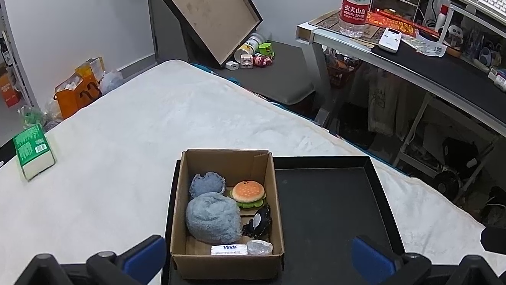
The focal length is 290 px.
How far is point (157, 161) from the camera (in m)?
0.591
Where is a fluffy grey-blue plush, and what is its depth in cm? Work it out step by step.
Location: (213, 215)
Edge pixels: (185, 221), (239, 216)
Size in the image = √((239 − 185)² + (221 − 216)²) = 54 px
Real size ≈ 8.4 cm
Distance from the camera = focal length × real size / size in the image = 290 × 8.4 / 54 = 45.1 cm
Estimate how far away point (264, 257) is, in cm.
35.4
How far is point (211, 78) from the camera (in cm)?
81.1
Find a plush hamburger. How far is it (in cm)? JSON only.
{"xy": [249, 192], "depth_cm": 48.9}
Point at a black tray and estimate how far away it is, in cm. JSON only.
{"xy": [332, 200], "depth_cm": 53.7}
